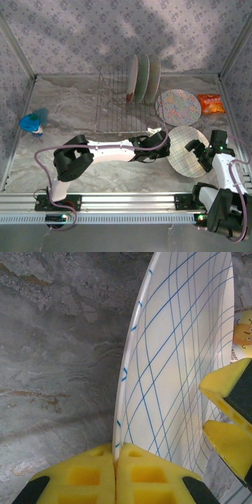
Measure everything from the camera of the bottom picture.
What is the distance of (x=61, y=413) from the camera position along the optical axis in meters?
0.14

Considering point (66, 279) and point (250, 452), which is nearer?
point (66, 279)

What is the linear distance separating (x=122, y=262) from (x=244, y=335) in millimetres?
178

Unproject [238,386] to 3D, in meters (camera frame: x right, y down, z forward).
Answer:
(0.072, 0.006, 0.136)

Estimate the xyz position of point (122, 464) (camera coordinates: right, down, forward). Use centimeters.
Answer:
(-0.1, 2.9, 7.1)

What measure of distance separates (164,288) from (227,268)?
121 mm

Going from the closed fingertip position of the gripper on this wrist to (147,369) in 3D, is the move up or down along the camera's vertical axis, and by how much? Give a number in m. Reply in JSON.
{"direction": "up", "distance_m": 0.040}

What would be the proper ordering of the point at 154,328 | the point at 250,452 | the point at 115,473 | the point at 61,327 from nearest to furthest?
the point at 115,473 → the point at 154,328 → the point at 61,327 → the point at 250,452

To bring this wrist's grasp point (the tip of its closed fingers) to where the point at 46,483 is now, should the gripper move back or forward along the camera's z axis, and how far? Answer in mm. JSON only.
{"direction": "back", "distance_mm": 35}

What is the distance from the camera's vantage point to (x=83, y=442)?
0.508 ft

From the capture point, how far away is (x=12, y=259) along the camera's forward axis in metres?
0.12

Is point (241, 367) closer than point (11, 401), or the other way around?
point (11, 401)

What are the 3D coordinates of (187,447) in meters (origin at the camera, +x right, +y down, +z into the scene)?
(0.059, 0.066, 0.199)

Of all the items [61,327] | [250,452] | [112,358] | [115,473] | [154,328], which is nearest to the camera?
[115,473]

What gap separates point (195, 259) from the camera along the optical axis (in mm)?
138

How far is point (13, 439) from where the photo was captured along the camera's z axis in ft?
0.40

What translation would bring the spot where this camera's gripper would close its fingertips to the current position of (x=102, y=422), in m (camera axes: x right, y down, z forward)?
(-0.015, 0.001, 0.072)

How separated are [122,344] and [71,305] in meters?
0.05

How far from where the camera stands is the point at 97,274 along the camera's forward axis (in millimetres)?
157

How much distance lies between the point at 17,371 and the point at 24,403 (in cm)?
2.1

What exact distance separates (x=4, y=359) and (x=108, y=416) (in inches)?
3.47

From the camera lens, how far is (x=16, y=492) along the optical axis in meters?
0.13

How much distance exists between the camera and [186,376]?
6.64 inches

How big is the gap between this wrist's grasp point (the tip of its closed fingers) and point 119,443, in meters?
0.02

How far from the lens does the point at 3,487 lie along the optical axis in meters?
0.12

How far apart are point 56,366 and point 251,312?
9.60 inches

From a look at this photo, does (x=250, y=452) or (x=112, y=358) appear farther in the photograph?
(x=250, y=452)
